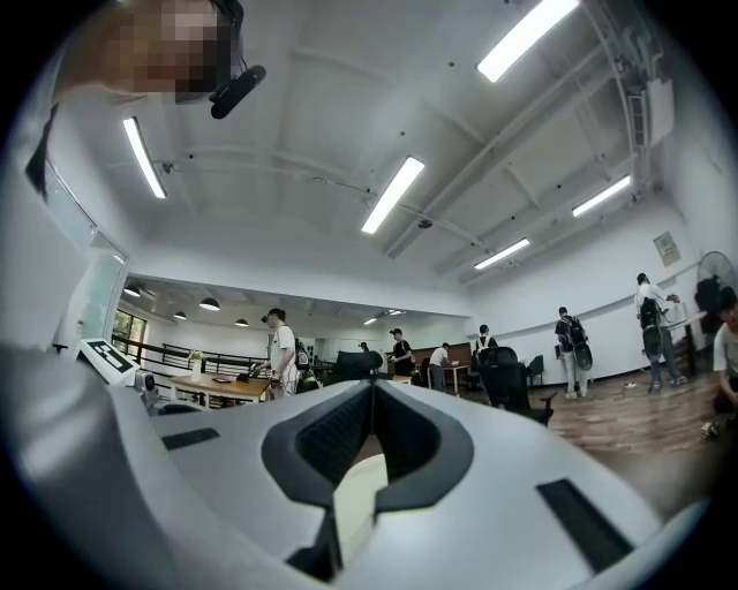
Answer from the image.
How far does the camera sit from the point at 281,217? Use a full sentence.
The z-distance from the camera to the point at 281,217 is 311 cm.
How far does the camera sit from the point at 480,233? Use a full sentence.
The z-distance from the camera to the point at 480,233 is 319 cm.
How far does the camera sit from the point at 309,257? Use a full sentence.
The z-distance from the camera to the point at 309,257 is 318 cm.
